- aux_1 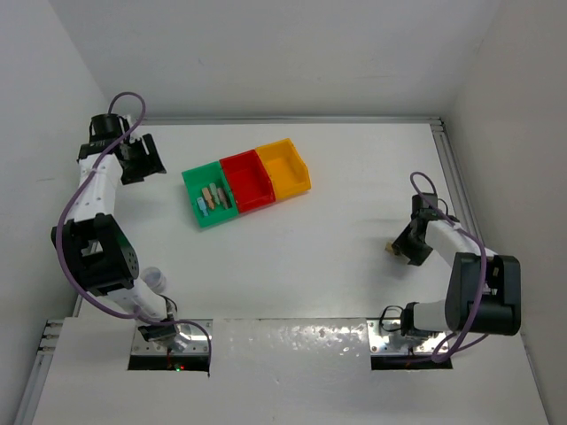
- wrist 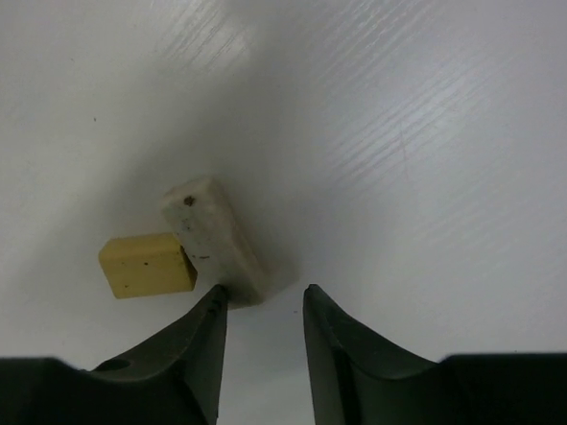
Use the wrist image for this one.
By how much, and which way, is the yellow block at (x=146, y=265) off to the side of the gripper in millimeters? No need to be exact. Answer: Something like 43 mm to the left.
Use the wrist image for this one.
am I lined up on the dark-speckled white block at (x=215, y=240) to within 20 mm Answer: no
